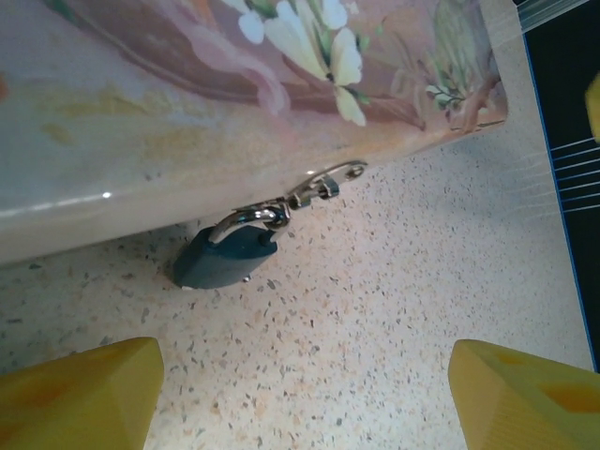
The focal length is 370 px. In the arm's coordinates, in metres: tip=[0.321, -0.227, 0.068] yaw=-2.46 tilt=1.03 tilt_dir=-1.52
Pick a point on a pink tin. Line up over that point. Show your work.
Pink tin: at (188, 112)
Where the gripper would land: (199, 351)
Error right in the picture ≈ -0.051 m
Error up in the picture ≈ 0.034 m
Picture right, in the arm's axes = (cos(yaw), sin(yaw)) = (cos(-2.46), sin(-2.46)) = (-0.777, -0.630)
Picture up, in the arm's axes = (-sin(yaw), cos(yaw)) = (0.630, -0.777)
Move = error right × picture right + error up × picture up = -0.051 × (-0.777, -0.630) + 0.034 × (0.630, -0.777) = (0.061, 0.006) m
New position = tip + move = (0.321, -0.227) + (0.061, 0.006) = (0.382, -0.221) m
Length of the move = √(0.061² + 0.006²) = 0.061 m
Lined up before moving (within 0.02 m)? 0.061 ≥ 0.02, so no
